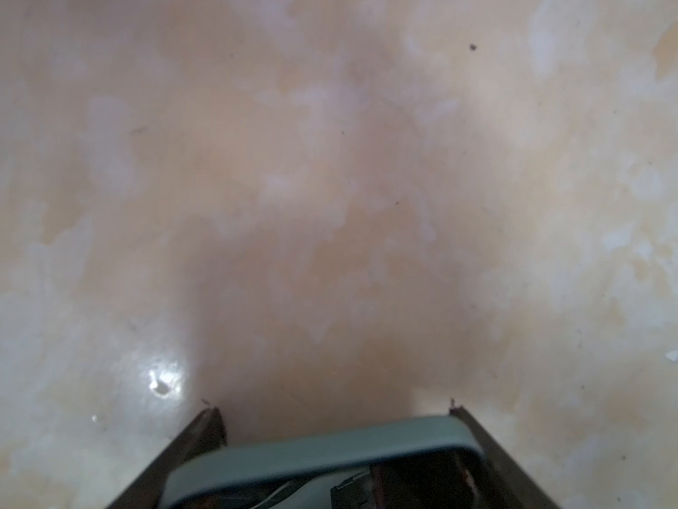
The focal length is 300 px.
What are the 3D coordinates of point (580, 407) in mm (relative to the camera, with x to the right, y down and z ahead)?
(97, 58, 125)

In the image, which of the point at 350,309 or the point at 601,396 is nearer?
the point at 350,309

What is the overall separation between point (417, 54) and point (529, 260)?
0.250 ft

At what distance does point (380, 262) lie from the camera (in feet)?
0.327

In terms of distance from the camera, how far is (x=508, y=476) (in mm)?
68

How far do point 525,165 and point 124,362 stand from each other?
0.466 ft

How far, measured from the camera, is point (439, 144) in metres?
0.099

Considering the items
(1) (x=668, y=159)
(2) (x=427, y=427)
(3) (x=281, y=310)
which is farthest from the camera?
(1) (x=668, y=159)

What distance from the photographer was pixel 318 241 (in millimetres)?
95

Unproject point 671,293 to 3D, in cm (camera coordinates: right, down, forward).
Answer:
(13.4, 1.5, 12.6)

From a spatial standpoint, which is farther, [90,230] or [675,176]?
[675,176]

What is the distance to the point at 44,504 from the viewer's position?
9.0cm

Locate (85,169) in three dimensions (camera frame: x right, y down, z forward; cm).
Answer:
(-6.9, -2.2, 8.1)

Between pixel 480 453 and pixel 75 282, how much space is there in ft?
0.380

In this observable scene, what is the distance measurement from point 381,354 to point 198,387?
5.9 cm

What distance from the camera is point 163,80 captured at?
0.082 m

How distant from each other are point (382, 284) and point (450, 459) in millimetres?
48

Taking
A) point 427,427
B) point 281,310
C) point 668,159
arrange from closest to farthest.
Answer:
1. point 427,427
2. point 281,310
3. point 668,159

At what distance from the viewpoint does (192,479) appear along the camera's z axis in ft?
0.216

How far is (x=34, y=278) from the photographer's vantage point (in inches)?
3.24

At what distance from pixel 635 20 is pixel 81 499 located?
0.767ft

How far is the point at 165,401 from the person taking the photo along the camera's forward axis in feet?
0.306

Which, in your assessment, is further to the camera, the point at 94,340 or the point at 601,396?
the point at 601,396
